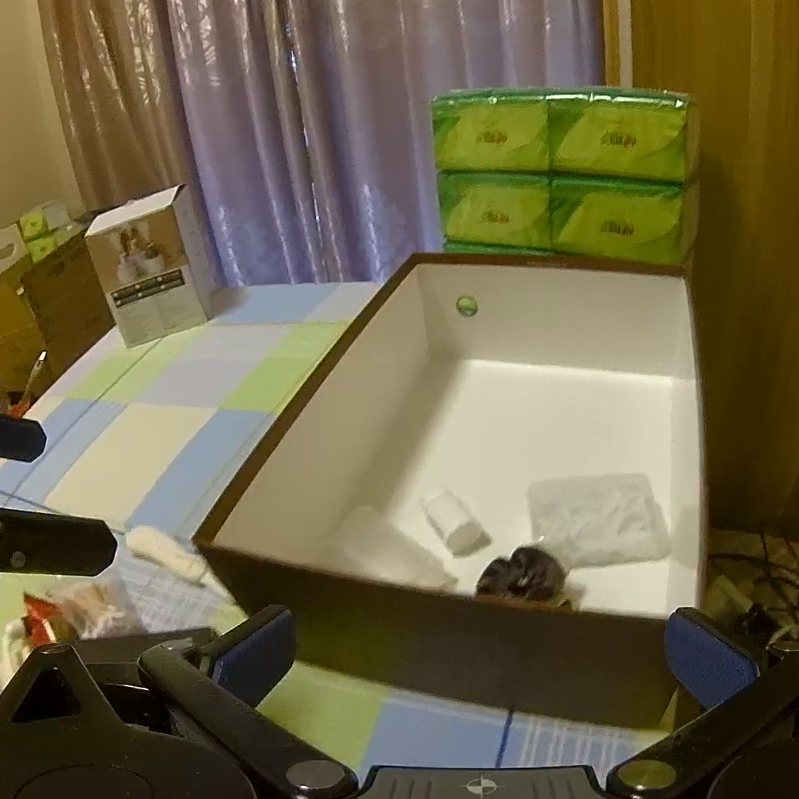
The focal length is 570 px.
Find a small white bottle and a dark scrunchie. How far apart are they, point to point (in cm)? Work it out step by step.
Small white bottle: pixel (456, 520), depth ≈ 38.1 cm
Dark scrunchie: pixel (524, 573), depth ≈ 33.2 cm
Offset in the image plane ≈ 5.1 cm
Depth offset = 38.1 - 33.2 = 4.9 cm
Straight-line distance = √(offset in the image plane² + depth offset²) = √(5.1² + 4.9²) = 7.1 cm
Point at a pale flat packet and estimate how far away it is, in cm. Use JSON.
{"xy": [384, 551], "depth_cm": 39.8}
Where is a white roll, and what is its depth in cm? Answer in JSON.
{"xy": [169, 551], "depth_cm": 40.3}
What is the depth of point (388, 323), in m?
0.458
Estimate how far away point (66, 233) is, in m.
1.154
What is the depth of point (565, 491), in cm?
38.9
